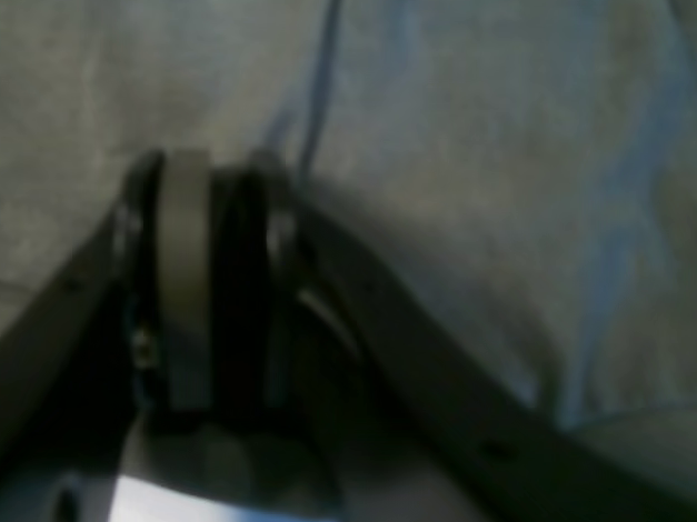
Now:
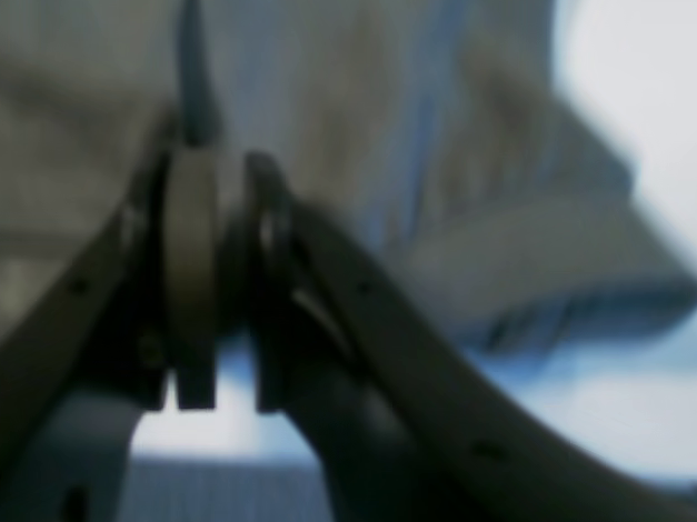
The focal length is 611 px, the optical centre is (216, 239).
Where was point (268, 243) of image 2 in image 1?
on the gripper
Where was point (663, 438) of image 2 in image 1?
out of view
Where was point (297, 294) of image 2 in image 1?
on the gripper
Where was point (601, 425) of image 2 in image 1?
out of view
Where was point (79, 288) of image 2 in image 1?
on the gripper
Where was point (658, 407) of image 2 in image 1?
out of view
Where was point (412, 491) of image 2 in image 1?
on the gripper
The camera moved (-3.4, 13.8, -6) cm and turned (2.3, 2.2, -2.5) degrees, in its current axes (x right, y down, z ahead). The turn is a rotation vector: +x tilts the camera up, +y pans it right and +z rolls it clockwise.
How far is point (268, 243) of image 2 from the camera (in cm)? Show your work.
In image 1: it moves with the camera, so can't triangulate
Depth ≈ 9.2 cm
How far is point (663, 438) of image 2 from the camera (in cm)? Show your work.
In image 1: out of view, so can't triangulate
Depth ≈ 12.8 cm
